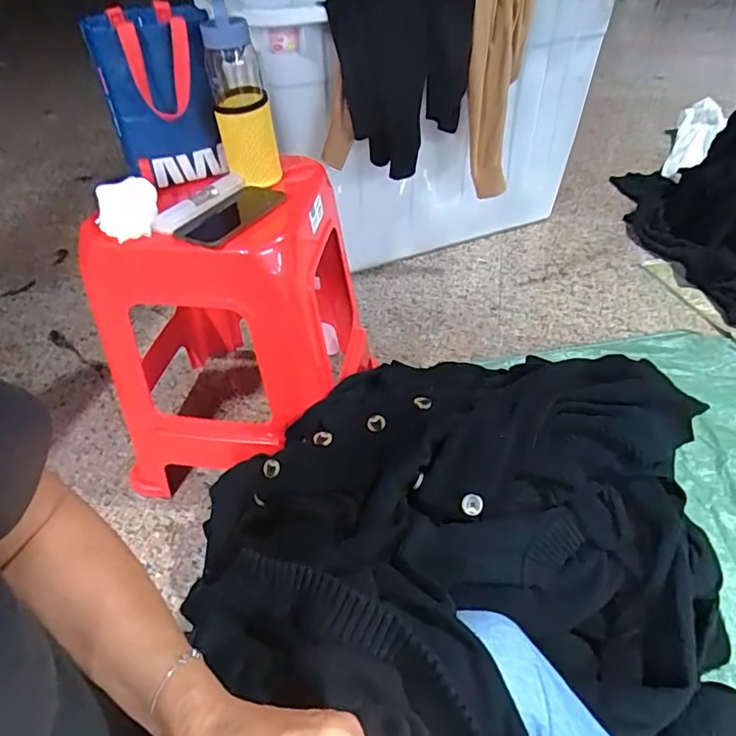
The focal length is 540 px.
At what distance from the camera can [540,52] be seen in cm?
118.3

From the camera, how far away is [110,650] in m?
0.317

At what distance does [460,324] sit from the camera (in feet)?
4.145

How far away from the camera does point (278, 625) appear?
445 mm

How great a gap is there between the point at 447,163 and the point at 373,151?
22.6 centimetres

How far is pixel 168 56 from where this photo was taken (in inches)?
26.17

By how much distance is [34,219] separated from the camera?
1.631m

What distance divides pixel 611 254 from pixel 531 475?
0.944m

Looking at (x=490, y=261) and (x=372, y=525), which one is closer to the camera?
(x=372, y=525)

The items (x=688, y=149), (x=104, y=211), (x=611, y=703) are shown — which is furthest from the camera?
(x=688, y=149)

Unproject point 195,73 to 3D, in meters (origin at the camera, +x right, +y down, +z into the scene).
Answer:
(-0.224, -0.381, 0.696)

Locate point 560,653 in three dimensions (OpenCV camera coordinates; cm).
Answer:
(23.0, 34.1, 64.2)

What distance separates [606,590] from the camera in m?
0.668

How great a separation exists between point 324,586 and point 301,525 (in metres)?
0.283

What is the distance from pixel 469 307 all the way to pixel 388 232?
26.5 cm

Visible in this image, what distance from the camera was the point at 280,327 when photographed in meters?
0.748

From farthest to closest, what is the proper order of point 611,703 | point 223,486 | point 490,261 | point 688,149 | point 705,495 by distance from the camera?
1. point 688,149
2. point 490,261
3. point 705,495
4. point 223,486
5. point 611,703

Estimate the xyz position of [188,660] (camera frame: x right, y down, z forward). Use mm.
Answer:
(-104, 169, 310)

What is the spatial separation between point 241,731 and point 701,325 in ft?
4.133

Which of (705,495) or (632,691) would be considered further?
(705,495)

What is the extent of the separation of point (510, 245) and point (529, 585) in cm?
105.1

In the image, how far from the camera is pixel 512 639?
1.669ft

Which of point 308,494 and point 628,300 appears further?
point 628,300
